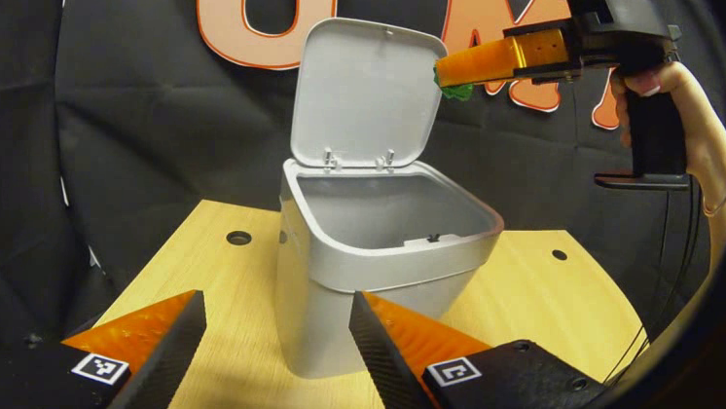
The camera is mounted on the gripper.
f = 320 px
Depth-wise, which is further back, the point at (x=157, y=207) or the point at (x=195, y=31)?
A. the point at (x=157, y=207)
B. the point at (x=195, y=31)
A.

Depth-wise, which is further back, the point at (x=239, y=17) or the point at (x=95, y=215)?
A. the point at (x=239, y=17)
B. the point at (x=95, y=215)
B.

Depth-wise, which is further back, the point at (x=364, y=265) or the point at (x=242, y=377)?
A. the point at (x=242, y=377)
B. the point at (x=364, y=265)
A.

the depth at the point at (x=356, y=369)?
A. 25.6 cm
B. 9.7 cm
C. 41.8 cm
D. 15.7 cm
C.

